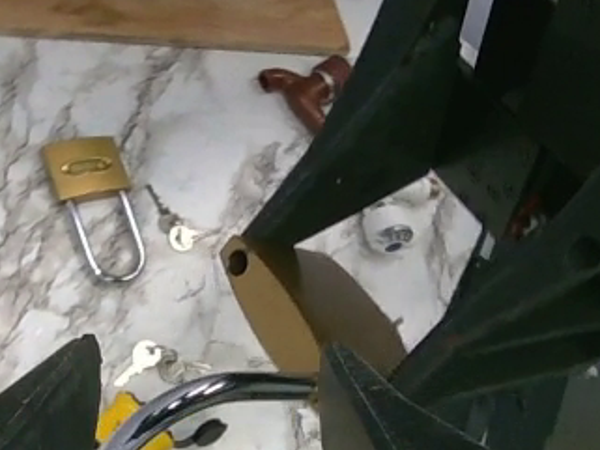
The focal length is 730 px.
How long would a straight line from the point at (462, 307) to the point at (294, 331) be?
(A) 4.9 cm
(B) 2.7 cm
(A) 4.9 cm
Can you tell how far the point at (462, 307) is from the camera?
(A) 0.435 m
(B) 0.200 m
(B) 0.200 m
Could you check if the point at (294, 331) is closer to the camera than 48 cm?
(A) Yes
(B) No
(A) Yes
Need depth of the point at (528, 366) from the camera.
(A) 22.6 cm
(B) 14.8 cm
(A) 22.6 cm
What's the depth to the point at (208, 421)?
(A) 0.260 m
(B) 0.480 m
(B) 0.480 m
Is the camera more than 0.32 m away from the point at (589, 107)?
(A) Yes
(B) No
(B) No
